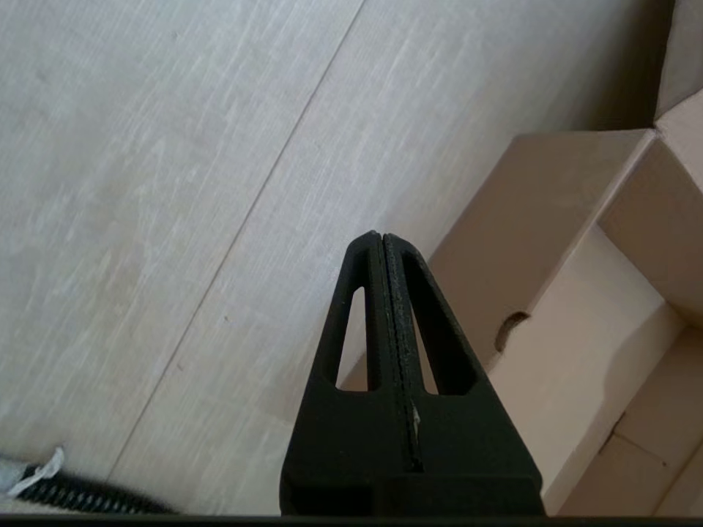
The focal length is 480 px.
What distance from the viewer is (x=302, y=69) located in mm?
321

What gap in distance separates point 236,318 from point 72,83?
181mm

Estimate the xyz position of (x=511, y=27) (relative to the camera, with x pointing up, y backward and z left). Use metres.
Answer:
(0.184, -0.372, -0.124)

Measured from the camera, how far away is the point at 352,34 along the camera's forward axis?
32.8 cm

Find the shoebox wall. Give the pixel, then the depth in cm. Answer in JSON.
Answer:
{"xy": [573, 351], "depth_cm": 46.6}

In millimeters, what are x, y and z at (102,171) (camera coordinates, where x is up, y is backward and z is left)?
(57, -291, 156)

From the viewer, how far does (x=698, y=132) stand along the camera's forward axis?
12.52 inches

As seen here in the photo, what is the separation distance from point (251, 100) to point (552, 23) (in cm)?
25.2

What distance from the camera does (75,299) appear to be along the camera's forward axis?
30.2 cm

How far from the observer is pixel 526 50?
38.2cm

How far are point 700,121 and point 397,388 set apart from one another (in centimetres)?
34.9

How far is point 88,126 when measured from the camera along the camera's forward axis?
0.926 feet

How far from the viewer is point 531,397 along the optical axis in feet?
1.506

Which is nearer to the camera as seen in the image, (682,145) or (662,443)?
(682,145)

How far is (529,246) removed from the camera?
31.3 cm

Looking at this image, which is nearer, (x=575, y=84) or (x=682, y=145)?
(x=682, y=145)

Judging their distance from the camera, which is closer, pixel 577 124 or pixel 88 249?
pixel 88 249

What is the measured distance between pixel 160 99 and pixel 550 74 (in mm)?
305
